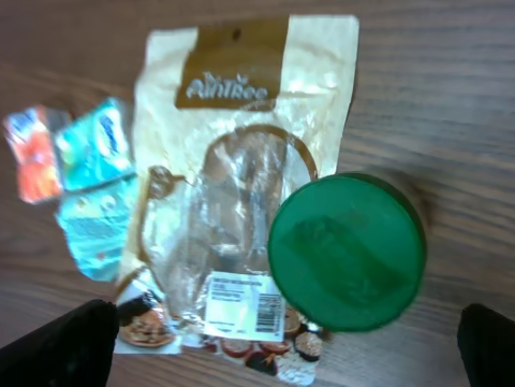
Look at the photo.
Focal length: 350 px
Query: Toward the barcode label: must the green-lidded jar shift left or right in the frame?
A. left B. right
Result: A
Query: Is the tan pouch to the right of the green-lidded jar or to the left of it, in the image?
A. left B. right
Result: A
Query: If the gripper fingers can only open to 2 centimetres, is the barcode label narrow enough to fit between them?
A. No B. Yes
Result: A
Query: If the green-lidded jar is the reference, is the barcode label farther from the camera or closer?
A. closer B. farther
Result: B
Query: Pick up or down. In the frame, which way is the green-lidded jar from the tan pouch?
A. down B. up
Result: A
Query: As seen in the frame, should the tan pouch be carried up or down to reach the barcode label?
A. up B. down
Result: B
